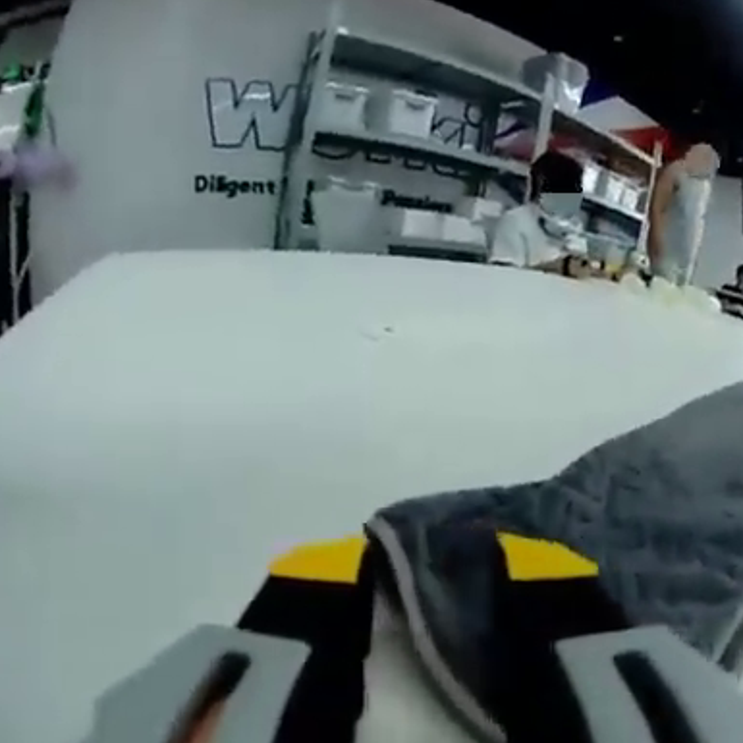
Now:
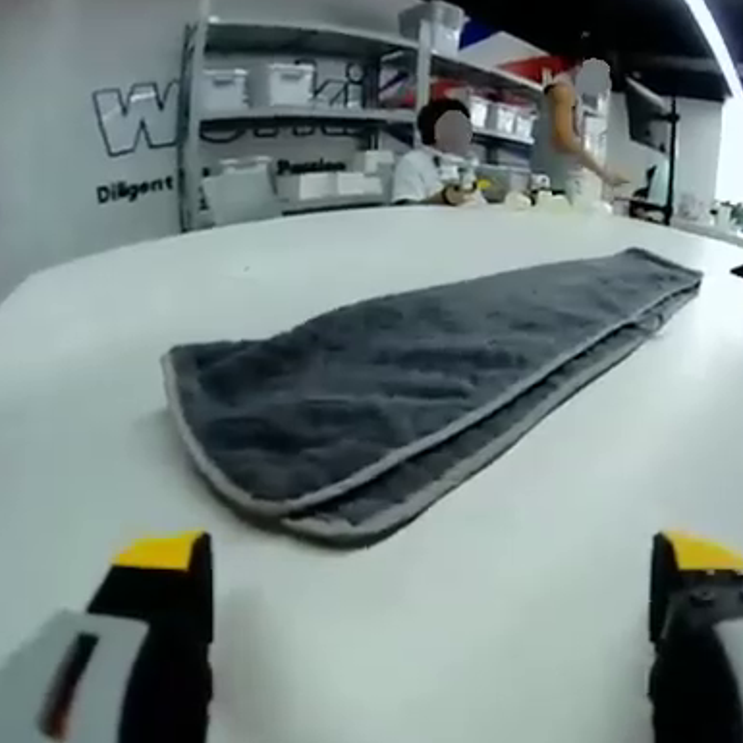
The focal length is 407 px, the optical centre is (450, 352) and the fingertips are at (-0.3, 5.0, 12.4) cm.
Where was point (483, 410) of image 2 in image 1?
[740, 612]
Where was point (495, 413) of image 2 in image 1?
out of view
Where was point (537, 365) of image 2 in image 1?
out of view
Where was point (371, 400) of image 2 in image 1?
[659, 609]
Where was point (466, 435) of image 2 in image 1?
[731, 647]
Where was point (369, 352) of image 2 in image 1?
[626, 529]
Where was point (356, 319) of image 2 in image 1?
[603, 478]
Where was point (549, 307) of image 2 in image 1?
out of view
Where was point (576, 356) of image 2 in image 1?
out of view
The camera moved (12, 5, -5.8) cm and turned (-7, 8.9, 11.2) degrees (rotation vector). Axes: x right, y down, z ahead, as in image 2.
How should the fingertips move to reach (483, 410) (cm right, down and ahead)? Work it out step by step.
In image 1: (740, 612)
Lens distortion: too large to triangulate
Depth ≈ 21.7 cm
Right of the camera = (x − centre x) × depth ÷ focal length = (483 − 450) × 21.7 ÷ 407 = 1.8 cm
Down from the camera = (y − centre y) × depth ÷ focal length = (410 − 352) × 21.7 ÷ 407 = 3.1 cm
From the fingertips = (right, down, depth) − fingertips = (1.8, 3.1, 21.7) − (-0.3, 5.0, 12.4) = (2.1, -1.9, 9.3) cm
If I closed now, would that point be between the fingertips? no
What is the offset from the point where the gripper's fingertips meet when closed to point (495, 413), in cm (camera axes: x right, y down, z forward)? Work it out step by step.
In image 1: out of view, so can't triangulate
Depth ≈ 22.4 cm
Right of the camera = (x − centre x) × depth ÷ focal length = (495 − 450) × 22.4 ÷ 407 = 2.5 cm
Down from the camera = (y − centre y) × depth ÷ focal length = (413 − 352) × 22.4 ÷ 407 = 3.4 cm
From the fingertips = (right, down, depth) − fingertips = (2.5, 3.4, 22.4) − (-0.3, 5.0, 12.4) = (2.8, -1.6, 10.0) cm
If I closed now, would that point be between the fingertips? no
